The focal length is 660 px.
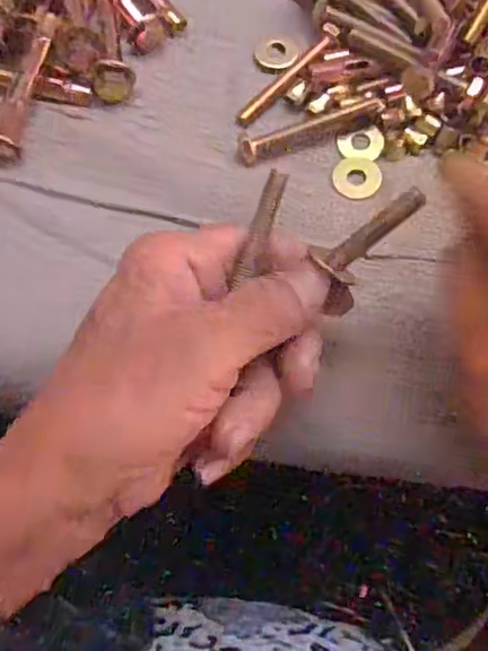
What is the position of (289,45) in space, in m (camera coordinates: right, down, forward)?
(0.021, -0.132, 0.296)

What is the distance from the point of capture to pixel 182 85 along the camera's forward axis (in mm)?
295

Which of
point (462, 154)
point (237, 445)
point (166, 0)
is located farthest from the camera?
point (166, 0)

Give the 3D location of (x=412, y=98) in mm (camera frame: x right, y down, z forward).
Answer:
(75, -101, 279)

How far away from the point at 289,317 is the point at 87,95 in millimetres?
148

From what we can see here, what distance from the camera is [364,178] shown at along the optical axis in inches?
11.06

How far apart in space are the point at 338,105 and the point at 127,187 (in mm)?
100

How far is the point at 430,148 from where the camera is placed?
27.9 centimetres

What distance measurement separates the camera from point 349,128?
11.28 inches

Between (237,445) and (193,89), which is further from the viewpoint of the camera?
(193,89)

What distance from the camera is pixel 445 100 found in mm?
277

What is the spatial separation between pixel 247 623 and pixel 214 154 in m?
0.217

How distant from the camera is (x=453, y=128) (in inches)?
10.92

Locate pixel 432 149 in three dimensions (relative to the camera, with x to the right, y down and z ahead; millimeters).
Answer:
(83, -78, 279)

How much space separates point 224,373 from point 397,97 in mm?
157

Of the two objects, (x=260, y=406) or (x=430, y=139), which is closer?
(x=260, y=406)

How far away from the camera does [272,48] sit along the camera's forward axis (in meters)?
0.298

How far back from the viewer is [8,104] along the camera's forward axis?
0.280 meters

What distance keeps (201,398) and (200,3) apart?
0.685 feet

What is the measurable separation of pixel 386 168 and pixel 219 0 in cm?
12.1

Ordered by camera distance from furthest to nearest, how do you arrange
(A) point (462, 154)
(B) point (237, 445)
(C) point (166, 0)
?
(C) point (166, 0) > (A) point (462, 154) > (B) point (237, 445)

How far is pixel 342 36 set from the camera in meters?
0.288
